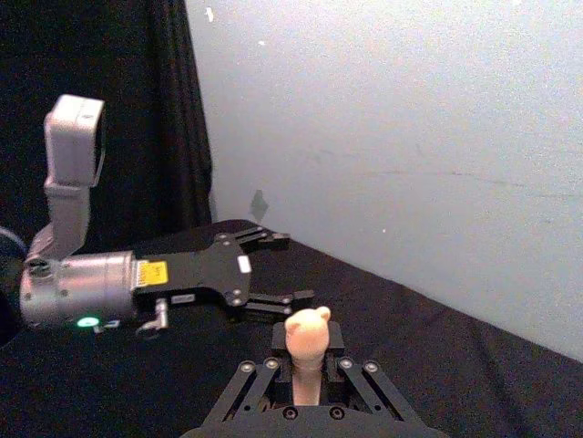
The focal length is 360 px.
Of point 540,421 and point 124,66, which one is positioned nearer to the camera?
point 540,421

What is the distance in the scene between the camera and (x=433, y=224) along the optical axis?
0.478m

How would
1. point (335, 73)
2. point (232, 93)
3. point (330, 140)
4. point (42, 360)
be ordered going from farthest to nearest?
point (232, 93)
point (330, 140)
point (335, 73)
point (42, 360)

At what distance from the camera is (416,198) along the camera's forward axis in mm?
488

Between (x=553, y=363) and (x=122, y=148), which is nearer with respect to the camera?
(x=553, y=363)

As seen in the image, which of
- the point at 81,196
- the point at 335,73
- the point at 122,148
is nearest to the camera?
the point at 81,196

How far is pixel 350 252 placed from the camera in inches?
24.04

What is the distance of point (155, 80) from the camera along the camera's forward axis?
846 millimetres

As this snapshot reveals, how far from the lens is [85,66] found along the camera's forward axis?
0.755 meters

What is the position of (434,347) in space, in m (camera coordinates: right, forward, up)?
(0.165, 0.404, -0.145)

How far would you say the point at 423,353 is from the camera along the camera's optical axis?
0.396 metres

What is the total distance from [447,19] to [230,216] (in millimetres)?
641

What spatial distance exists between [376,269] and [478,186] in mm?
211

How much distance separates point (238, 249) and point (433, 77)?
31.3 cm

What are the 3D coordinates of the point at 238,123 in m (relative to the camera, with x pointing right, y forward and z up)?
(-0.111, 0.779, 0.207)

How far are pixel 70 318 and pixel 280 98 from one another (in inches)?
20.00

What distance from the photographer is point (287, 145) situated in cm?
67.0

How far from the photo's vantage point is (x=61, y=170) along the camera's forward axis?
0.202 m

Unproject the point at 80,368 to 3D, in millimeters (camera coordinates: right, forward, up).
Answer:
(-230, 391, -164)

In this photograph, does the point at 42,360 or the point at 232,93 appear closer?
the point at 42,360

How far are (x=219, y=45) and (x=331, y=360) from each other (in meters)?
0.774

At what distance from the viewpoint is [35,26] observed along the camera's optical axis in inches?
27.24

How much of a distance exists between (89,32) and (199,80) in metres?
0.240
